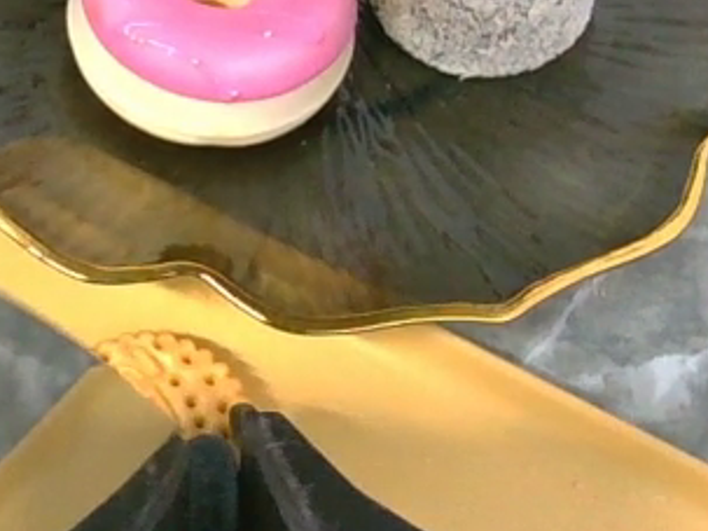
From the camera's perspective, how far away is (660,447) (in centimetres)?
24.1

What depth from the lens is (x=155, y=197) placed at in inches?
9.13

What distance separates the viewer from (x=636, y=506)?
24.1 centimetres

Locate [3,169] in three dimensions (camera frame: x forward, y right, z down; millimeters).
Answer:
(220, -79, -22)

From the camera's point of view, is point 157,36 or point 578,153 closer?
point 157,36

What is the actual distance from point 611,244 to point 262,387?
8.2 cm

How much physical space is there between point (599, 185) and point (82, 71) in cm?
12.5

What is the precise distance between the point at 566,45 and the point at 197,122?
99mm

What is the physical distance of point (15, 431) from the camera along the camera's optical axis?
0.223m

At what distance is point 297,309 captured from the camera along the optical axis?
0.212 meters

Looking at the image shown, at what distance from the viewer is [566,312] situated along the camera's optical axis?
0.261m

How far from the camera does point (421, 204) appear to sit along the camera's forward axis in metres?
0.246

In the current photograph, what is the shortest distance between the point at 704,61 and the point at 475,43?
53mm

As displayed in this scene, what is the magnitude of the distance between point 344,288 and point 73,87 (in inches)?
3.39

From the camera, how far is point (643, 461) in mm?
242

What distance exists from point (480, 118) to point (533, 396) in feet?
0.233

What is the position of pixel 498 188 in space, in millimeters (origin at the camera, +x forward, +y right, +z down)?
(248, 32, -18)

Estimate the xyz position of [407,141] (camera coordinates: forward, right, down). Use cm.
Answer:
(26.0, 1.2, -3.0)

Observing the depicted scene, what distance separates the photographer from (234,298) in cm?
20.7

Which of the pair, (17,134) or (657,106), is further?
(657,106)
